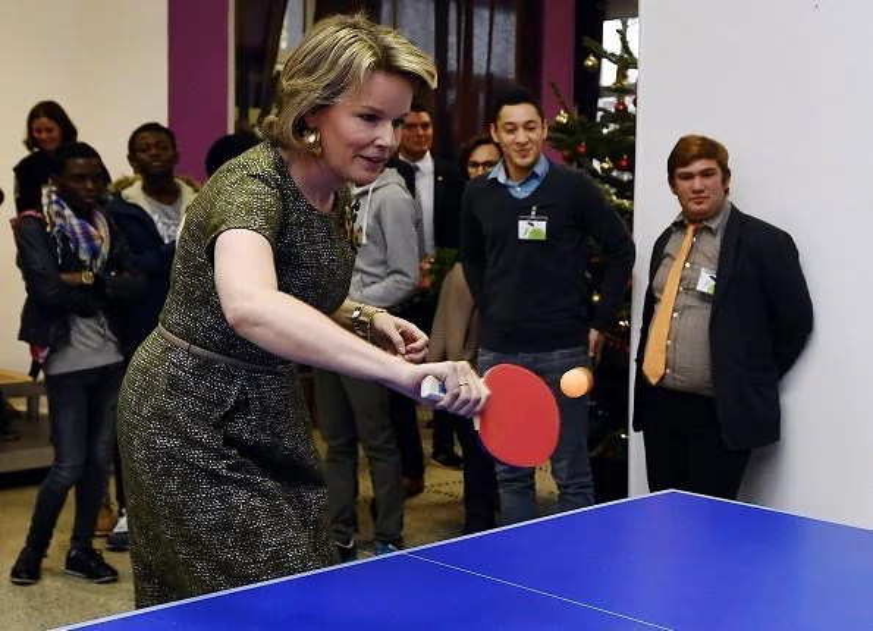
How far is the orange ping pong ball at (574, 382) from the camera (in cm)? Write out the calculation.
Edges: (559, 382), (593, 382)
True size ≈ 6.3 cm
Size in the image = 593 - 559 = 34 px
Focal length ≈ 1260 px
Distance = focal length × true size / size in the image = 1260 × 6.3 / 34 = 233.5 cm
